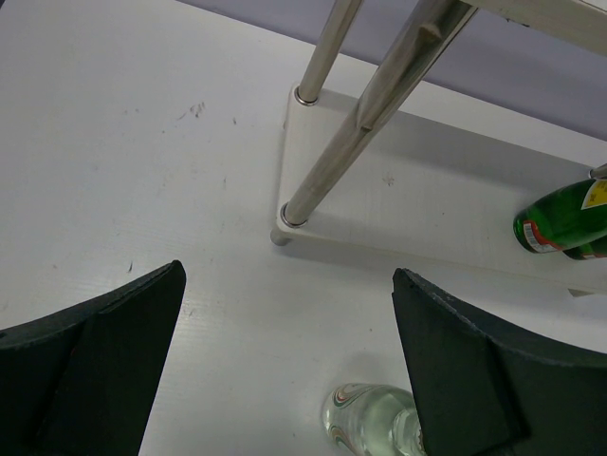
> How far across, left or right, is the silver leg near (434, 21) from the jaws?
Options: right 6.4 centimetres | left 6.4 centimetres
right 6.4 centimetres
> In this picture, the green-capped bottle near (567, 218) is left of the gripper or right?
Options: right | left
right
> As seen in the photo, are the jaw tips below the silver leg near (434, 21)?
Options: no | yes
yes
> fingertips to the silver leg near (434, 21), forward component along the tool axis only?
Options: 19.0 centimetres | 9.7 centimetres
9.7 centimetres
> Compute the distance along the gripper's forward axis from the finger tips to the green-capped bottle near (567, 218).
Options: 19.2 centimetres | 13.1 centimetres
19.2 centimetres
